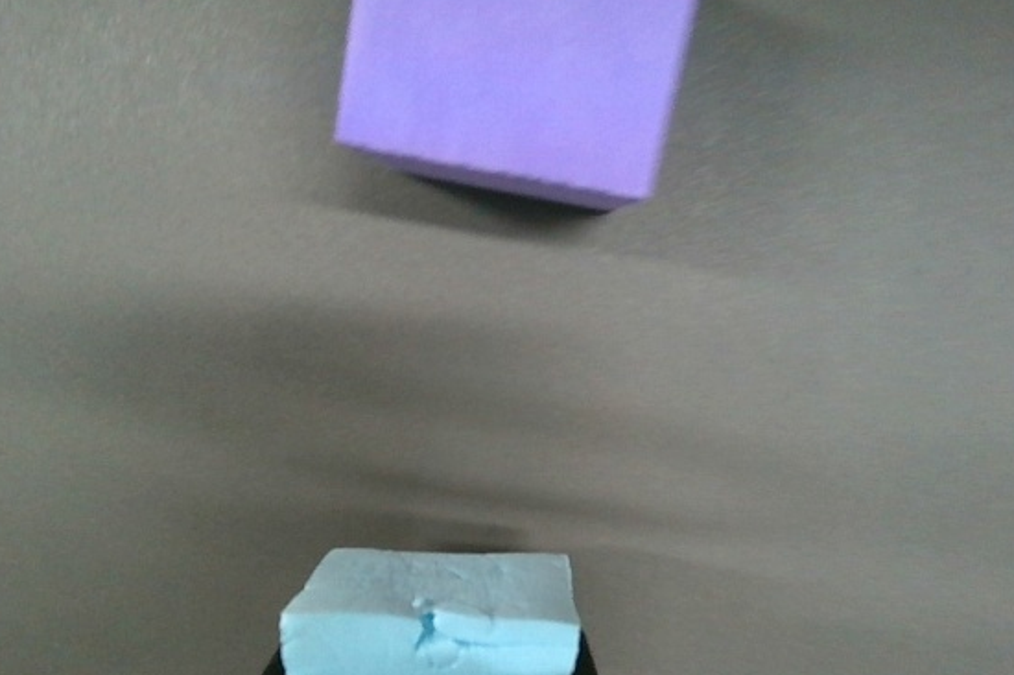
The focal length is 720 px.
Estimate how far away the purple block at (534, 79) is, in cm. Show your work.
Real span ~ 6.2 cm
Opposite edges: (347, 55), (673, 97)
Span in pixels = sqrt((673 - 347)**2 + (97 - 55)**2) = 329 px
Distance from the camera = focal length * real span / span in pixels = 720 * 6.2 / 329 = 13.6 cm
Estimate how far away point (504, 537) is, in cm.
21.5
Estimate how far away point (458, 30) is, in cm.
13.2
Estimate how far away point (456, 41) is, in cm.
13.2
